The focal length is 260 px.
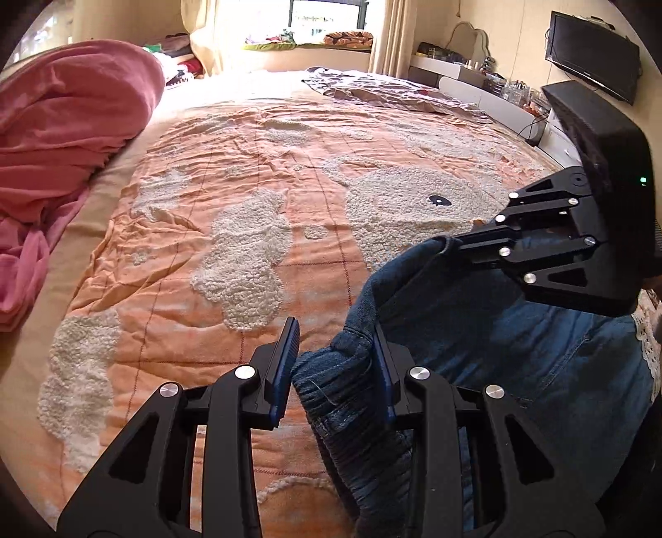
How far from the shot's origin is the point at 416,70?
2041 mm

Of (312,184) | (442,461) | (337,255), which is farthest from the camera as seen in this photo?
(312,184)

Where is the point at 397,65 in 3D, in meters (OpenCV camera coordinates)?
(0.698, -2.082, 2.006)

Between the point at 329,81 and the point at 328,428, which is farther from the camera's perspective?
the point at 329,81

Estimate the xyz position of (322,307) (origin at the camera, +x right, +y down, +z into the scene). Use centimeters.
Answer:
(-0.6, 3.2, 18.5)

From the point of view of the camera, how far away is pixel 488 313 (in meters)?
0.154

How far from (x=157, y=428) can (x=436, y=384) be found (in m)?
0.081

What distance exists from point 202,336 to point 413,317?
14.1cm

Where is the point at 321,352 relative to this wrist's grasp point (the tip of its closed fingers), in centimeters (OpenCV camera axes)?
(-0.4, 0.4, -2.4)

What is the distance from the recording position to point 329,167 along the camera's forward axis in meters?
0.337

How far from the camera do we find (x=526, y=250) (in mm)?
123

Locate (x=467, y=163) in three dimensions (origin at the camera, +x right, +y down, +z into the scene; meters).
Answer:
(0.261, -0.192, 0.410)

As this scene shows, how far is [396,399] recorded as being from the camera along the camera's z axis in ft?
0.220

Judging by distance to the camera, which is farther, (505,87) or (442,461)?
(505,87)

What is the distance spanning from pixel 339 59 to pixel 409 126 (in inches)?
93.57

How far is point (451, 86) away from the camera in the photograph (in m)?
1.631

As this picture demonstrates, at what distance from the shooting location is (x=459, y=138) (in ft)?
1.695

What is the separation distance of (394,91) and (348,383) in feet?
3.397

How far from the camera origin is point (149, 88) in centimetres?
39.3

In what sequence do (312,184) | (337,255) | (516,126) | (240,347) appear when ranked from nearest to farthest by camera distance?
(240,347), (337,255), (312,184), (516,126)

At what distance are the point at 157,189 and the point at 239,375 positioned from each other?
13.19 inches

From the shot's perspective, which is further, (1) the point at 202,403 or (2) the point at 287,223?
(2) the point at 287,223

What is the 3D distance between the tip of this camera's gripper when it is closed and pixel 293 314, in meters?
0.055

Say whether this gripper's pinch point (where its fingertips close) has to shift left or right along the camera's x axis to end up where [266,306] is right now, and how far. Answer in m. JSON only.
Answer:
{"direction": "left", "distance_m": 0.046}

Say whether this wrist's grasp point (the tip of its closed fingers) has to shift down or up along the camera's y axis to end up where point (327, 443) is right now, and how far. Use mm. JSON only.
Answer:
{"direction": "down", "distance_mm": 39}

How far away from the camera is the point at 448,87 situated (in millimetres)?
1676

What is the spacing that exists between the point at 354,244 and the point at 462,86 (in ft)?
7.247
